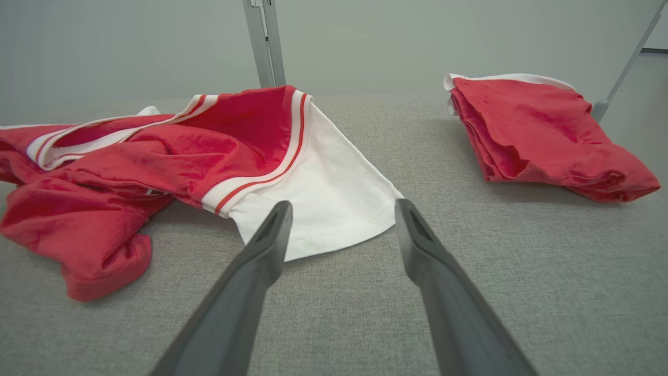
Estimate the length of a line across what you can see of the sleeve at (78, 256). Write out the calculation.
Physical size ≈ 7.4 cm
Edges: (71, 297), (91, 185)
Size in the image = √((91 - 71)² + (297 - 185)²) = 114 px
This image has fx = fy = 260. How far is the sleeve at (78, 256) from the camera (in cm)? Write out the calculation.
Distance from the camera = focal length × physical size / size in the image = 260 × 7.4 / 114 = 16.9 cm
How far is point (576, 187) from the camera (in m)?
0.220
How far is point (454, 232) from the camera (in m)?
0.197
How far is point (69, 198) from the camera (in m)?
0.165
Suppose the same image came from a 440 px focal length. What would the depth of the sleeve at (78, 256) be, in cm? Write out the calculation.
Distance from the camera = focal length × physical size / size in the image = 440 × 7.4 / 114 = 28.6 cm
